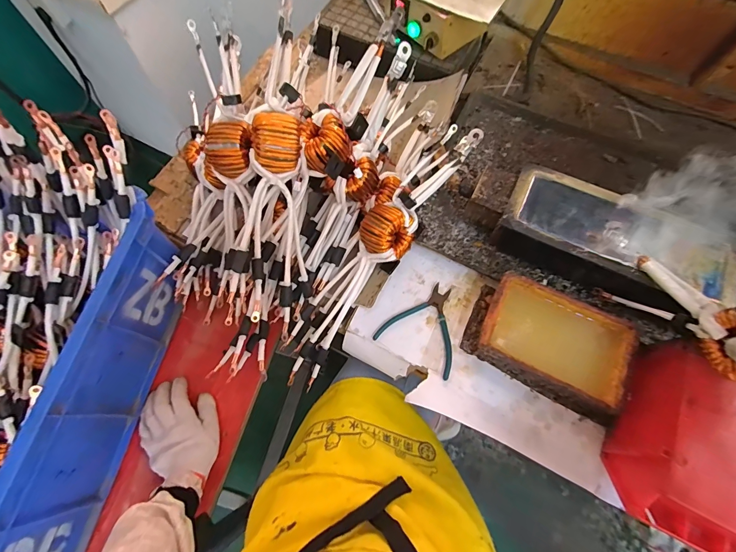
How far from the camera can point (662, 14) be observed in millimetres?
695

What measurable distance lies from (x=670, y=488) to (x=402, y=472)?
30.6 cm

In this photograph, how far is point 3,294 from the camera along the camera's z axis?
1.611 ft

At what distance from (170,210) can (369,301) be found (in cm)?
43.4

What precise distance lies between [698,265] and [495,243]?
29.1 centimetres

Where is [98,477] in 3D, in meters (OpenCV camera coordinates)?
(-0.402, 0.301, 0.519)

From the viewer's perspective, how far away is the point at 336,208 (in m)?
0.572

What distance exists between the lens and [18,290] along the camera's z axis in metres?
0.500

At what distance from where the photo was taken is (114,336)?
0.506 m

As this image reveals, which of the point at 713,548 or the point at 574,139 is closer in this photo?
the point at 713,548

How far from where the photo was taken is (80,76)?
4.189 feet

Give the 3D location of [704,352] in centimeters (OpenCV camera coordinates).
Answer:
(40.0, 9.1, 41.4)

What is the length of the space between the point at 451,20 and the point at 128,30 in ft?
2.956

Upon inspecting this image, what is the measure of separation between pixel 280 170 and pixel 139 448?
499 millimetres

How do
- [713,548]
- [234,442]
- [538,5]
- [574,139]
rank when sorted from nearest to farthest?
[713,548] → [234,442] → [574,139] → [538,5]

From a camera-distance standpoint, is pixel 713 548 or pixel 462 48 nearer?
pixel 713 548

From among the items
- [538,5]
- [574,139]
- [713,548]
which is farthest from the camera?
[538,5]

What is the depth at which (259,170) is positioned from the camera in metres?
0.489

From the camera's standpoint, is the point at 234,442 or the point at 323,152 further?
the point at 234,442

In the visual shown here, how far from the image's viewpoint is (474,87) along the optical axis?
31.89 inches

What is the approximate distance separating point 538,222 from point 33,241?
75.0 cm

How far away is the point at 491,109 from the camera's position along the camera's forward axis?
29.14 inches

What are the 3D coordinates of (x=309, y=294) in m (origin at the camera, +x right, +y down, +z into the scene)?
(-0.097, 0.030, 0.574)
